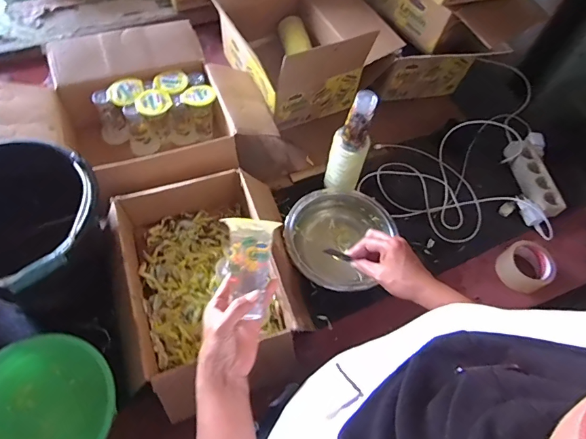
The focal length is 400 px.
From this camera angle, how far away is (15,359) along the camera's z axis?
64.8cm

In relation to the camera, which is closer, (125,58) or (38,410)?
(38,410)

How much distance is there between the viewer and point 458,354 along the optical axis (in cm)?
29.2

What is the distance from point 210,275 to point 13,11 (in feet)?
3.22

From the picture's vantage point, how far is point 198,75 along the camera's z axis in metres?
0.93

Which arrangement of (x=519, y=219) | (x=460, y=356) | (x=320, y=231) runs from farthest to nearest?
(x=519, y=219)
(x=320, y=231)
(x=460, y=356)

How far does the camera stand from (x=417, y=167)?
3.312 feet

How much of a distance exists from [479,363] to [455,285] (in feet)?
2.30

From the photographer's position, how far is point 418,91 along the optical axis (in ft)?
3.61

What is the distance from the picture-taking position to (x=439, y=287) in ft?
1.81

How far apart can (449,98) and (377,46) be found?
0.29m

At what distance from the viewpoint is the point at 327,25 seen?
105.7 cm

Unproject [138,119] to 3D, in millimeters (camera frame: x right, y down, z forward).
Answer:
(-340, -221, 874)

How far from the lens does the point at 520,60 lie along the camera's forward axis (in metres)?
1.14

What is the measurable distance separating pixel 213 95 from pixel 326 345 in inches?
23.12

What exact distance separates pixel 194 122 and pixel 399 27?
584 millimetres

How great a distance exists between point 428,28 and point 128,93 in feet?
2.40

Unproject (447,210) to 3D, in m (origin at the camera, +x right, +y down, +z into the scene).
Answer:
(0.355, -0.021, 0.946)

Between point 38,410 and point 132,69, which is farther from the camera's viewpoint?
point 132,69

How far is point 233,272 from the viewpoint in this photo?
0.50m

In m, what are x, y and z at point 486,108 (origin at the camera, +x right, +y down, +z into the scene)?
(0.525, -0.301, 1.119)

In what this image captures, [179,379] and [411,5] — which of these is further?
[411,5]

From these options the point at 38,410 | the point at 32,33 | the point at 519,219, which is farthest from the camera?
the point at 32,33
